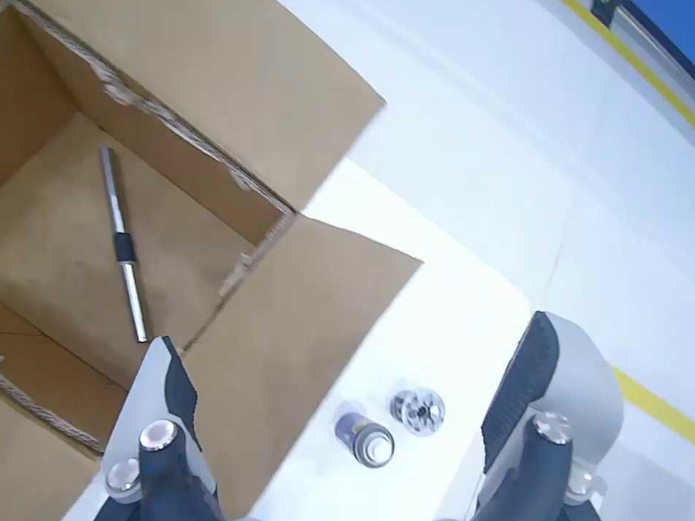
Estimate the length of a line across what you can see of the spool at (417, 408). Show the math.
True size ≈ 5.4 cm
Edges: (403, 426), (433, 390)
Apparent size = √((433 − 403)² + (426 − 390)²) = 47 px
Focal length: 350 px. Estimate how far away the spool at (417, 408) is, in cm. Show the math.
Distance = focal length × true size / apparent size = 350 × 5.4 / 47 = 40.2 cm
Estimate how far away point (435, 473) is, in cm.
46.1
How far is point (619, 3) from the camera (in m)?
1.58
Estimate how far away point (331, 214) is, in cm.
46.6
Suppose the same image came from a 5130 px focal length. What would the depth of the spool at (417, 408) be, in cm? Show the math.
Distance = focal length × true size / apparent size = 5130 × 5.4 / 47 = 589.4 cm
